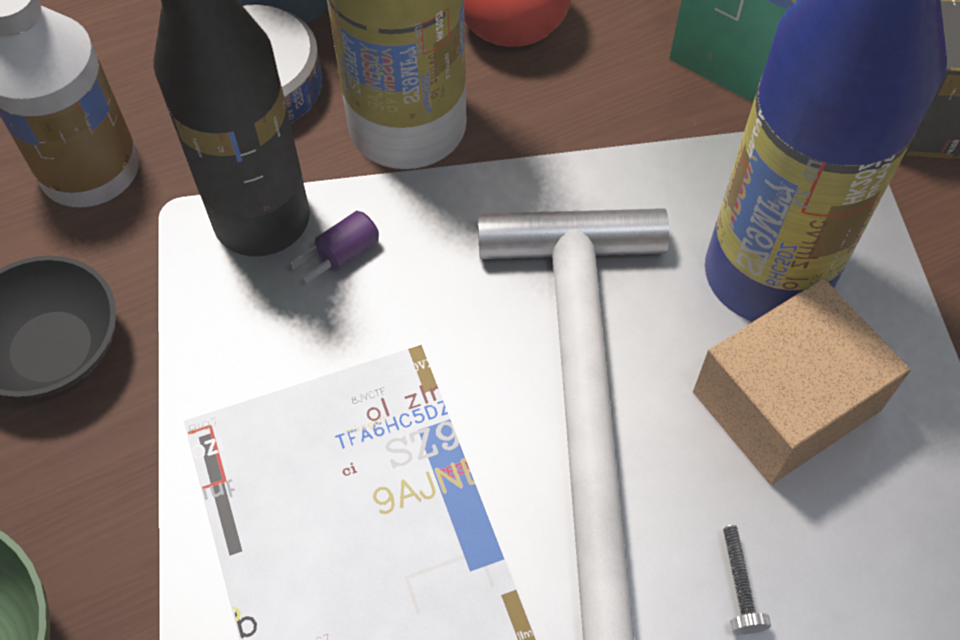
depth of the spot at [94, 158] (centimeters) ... 66
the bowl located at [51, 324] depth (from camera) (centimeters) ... 64
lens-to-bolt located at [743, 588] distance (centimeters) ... 56
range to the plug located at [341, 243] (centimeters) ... 65
